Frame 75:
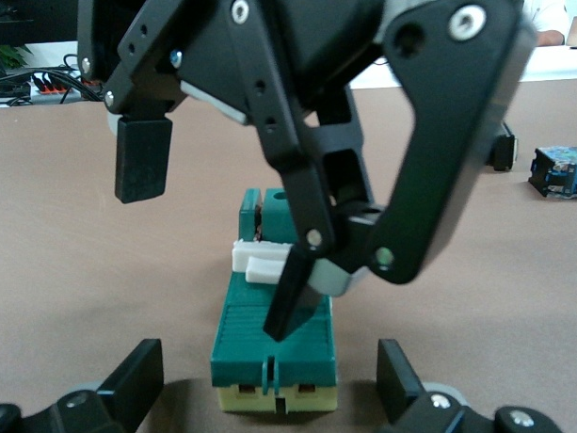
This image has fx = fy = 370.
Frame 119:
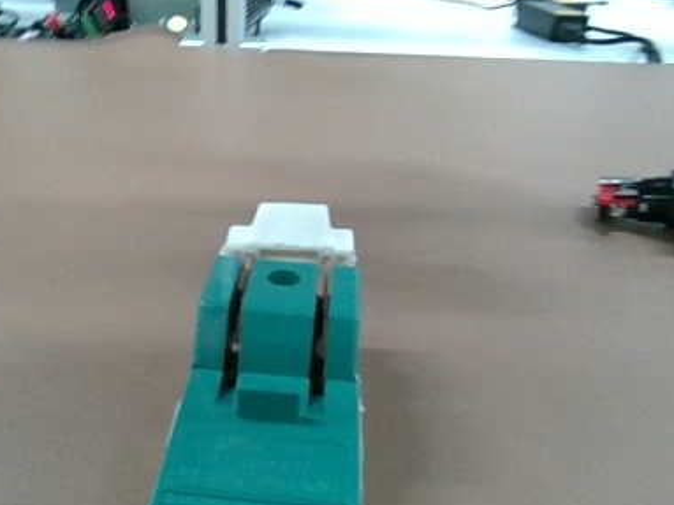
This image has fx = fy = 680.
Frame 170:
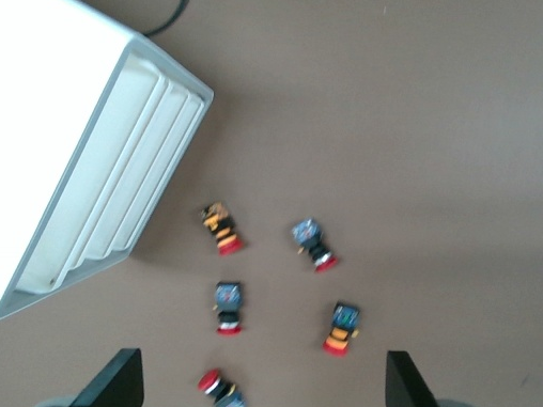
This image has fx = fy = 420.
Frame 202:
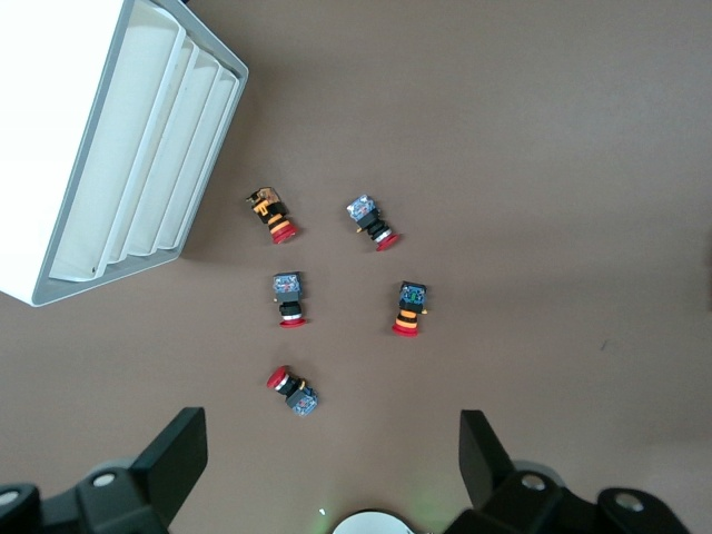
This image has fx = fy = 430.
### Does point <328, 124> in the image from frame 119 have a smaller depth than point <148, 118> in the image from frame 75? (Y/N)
N

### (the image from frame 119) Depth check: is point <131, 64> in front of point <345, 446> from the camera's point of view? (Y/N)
N

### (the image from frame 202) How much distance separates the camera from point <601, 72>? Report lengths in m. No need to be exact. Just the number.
0.58

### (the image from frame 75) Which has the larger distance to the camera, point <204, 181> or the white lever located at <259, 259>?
point <204, 181>

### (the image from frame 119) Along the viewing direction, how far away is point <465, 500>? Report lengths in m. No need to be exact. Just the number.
0.18

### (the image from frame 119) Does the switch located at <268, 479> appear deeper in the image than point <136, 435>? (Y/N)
N

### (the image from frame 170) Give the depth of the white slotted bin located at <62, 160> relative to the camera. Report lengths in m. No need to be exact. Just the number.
0.35

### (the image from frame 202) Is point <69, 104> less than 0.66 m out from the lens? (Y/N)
Y

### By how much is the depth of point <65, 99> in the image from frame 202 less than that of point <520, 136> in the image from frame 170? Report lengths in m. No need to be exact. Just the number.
0.27

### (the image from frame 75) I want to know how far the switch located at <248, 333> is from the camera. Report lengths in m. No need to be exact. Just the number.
0.13

